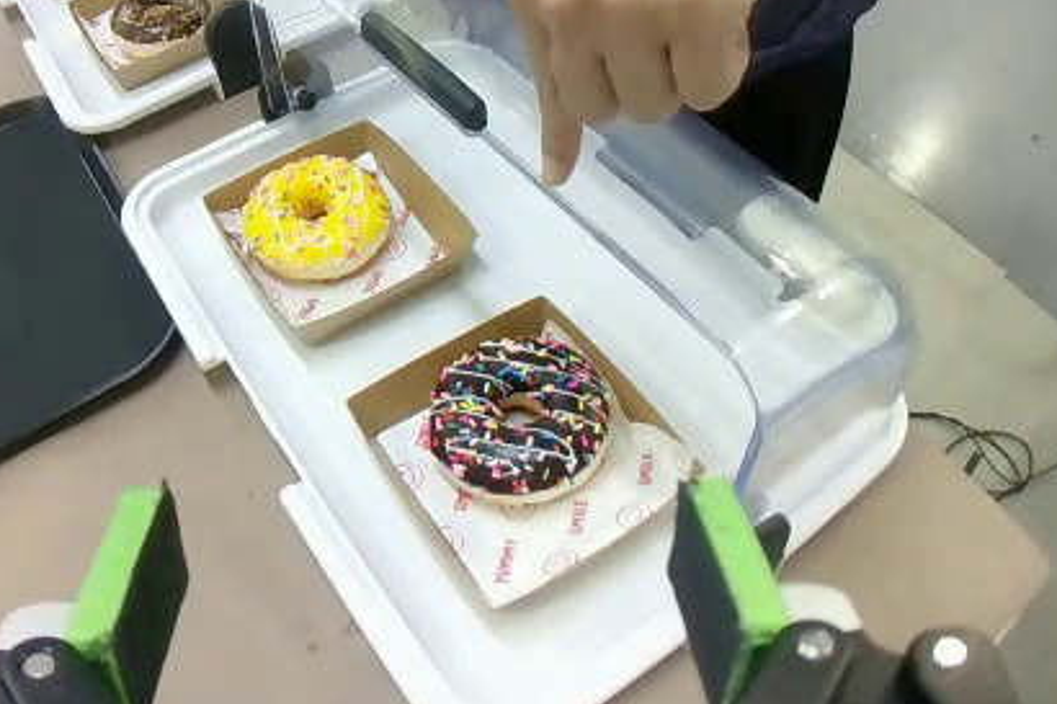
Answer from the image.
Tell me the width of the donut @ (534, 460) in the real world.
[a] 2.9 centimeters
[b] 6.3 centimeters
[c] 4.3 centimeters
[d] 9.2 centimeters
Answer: d
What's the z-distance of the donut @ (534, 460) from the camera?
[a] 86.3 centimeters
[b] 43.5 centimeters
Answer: b
